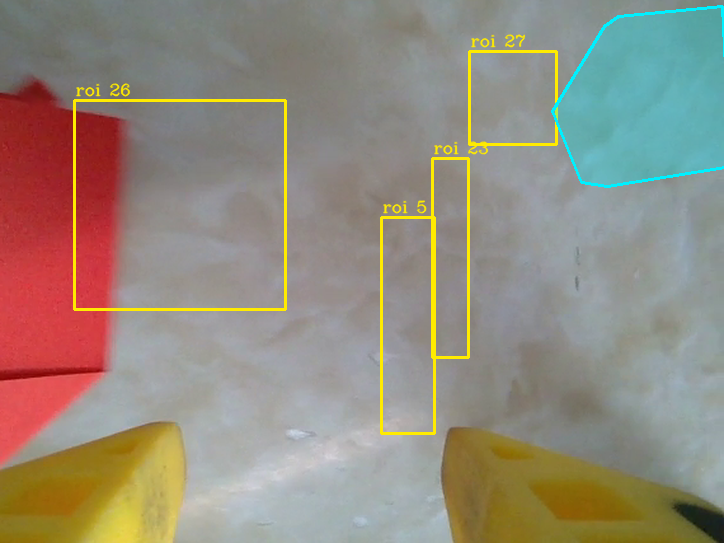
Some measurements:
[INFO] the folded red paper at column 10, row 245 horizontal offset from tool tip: 115mm to the left.
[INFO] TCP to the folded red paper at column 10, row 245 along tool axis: 103mm.
